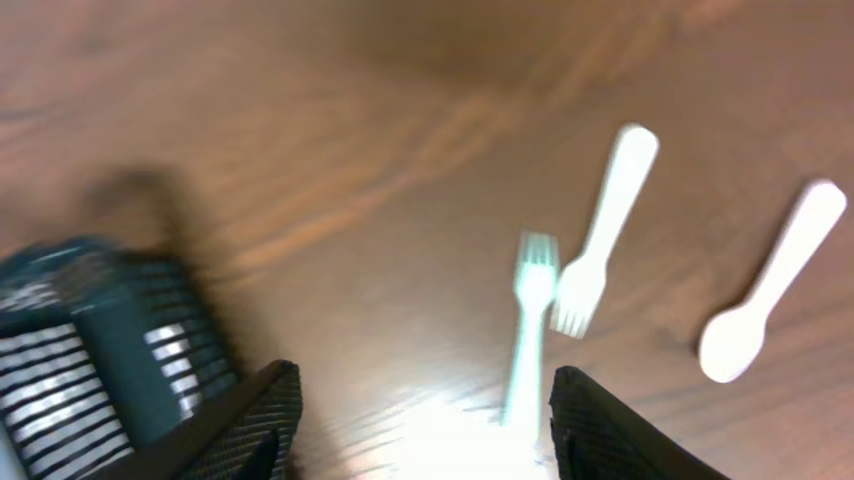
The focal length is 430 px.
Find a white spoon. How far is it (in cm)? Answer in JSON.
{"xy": [775, 279], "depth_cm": 30.6}
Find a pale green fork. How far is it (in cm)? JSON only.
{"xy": [525, 332], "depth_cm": 32.6}
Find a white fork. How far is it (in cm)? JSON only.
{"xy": [607, 228], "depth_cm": 31.9}
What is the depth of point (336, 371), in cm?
34.1
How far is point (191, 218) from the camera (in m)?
0.355
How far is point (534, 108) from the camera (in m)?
0.326
